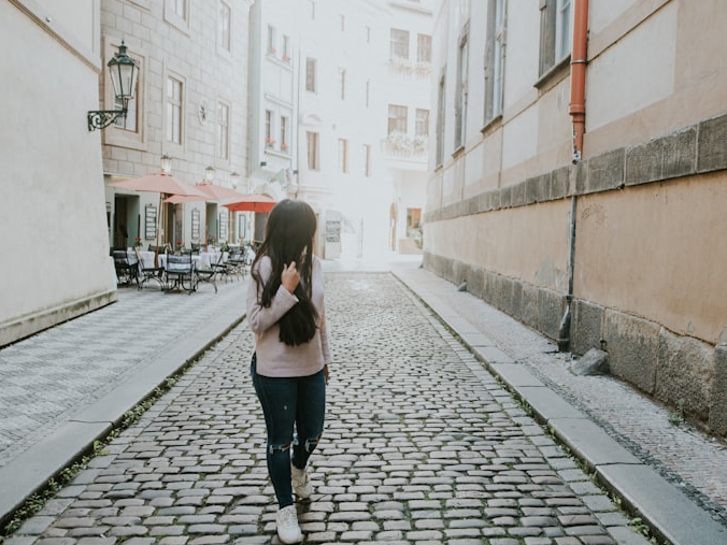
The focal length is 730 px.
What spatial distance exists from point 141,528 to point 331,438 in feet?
6.15

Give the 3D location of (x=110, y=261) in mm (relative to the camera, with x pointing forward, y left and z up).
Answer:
(13475, 4589, 191)

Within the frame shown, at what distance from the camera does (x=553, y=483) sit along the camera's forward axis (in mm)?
4572

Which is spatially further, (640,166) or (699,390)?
(640,166)

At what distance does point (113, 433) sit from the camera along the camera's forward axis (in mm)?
5574

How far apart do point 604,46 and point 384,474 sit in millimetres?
5813

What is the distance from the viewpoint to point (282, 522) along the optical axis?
3704 mm

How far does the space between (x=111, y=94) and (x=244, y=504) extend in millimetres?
16765

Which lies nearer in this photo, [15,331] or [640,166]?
[640,166]

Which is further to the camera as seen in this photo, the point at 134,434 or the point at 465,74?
the point at 465,74

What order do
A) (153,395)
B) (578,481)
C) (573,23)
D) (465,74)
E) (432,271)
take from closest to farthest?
(578,481) → (153,395) → (573,23) → (465,74) → (432,271)

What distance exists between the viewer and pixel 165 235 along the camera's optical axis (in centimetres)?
2209

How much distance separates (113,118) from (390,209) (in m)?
31.9

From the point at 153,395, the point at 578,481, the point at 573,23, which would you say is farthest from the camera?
the point at 573,23

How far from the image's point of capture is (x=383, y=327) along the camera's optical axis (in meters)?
11.7

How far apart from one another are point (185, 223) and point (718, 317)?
1975 cm

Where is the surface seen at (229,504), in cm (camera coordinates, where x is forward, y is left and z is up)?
(419, 77, -133)

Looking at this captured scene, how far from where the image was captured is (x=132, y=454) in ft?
16.8

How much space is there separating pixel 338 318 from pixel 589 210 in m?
5.47

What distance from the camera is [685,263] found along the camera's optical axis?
5.80 metres

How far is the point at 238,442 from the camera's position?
538cm

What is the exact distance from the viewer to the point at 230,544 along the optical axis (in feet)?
12.1

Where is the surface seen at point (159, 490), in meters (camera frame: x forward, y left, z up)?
(4.42, 1.22, -1.31)
